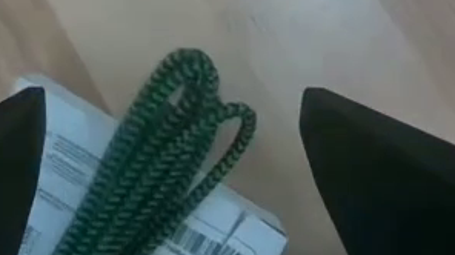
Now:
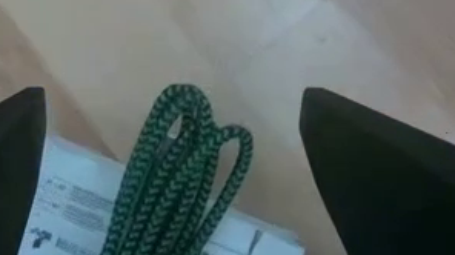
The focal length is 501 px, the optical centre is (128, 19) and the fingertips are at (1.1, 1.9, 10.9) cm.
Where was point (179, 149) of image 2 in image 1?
[176, 119]
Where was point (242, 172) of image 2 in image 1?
[238, 152]
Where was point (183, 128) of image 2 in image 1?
[184, 97]
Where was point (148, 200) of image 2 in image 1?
[135, 166]
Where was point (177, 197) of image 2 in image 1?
[166, 168]
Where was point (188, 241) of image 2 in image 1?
[169, 212]
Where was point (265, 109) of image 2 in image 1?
[273, 85]
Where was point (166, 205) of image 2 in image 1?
[154, 174]
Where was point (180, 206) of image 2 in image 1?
[168, 177]
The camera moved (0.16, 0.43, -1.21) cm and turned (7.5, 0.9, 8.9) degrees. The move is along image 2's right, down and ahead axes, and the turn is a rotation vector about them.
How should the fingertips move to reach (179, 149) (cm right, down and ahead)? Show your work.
Same point in image 1: (176, 119)
Lens distortion: small
With the camera's turn undone = (176, 119) rotated by (-7.5, -0.9, -8.9) degrees = (190, 180)
Shift in y = 180 − 149 = 31 px
Pixels from centre = 180 − 19 = 161 px
Depth = (focal length × move down − pixels from centre × move ahead) / shift = (501 × 0.43 − 161 × (-1.21)) / 31 = (215.43 − (-194.81)) / 31 = 410.24 / 31 = 13.2 cm
Right of the camera = (x − centre x) × depth / focal length = (179 − 128) × 13.2 / 501 = 1.3 cm
Down from the camera = (y − centre y) × depth / focal length = (149 − 19) × 13.2 / 501 = 3.4 cm
Offset = (right, down, depth) − fingertips = (1.3, 3.4, 13.2) − (1.1, 1.9, 10.9) = (0.2, 1.5, 2.3) cm
Is that point where the fingertips would close? no
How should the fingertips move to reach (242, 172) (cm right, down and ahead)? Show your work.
Same point in image 1: (238, 152)
Lens distortion: small
With the camera's turn undone = (238, 152) rotated by (-7.5, -0.9, -8.9) degrees = (259, 205)
Shift in y = 205 − 172 = 33 px
Pixels from centre = 205 − 19 = 186 px
Depth = (focal length × move down − pixels from centre × move ahead) / shift = (501 × 0.43 − 186 × (-1.21)) / 33 = (215.43 − (-225.06)) / 33 = 440.49 / 33 = 13.3 cm
Right of the camera = (x − centre x) × depth / focal length = (242 − 128) × 13.3 / 501 = 3.0 cm
Down from the camera = (y − centre y) × depth / focal length = (172 − 19) × 13.3 / 501 = 4.1 cm
Offset = (right, down, depth) − fingertips = (3.0, 4.1, 13.3) − (1.1, 1.9, 10.9) = (1.9, 2.2, 2.4) cm
Is that point where the fingertips would close? no
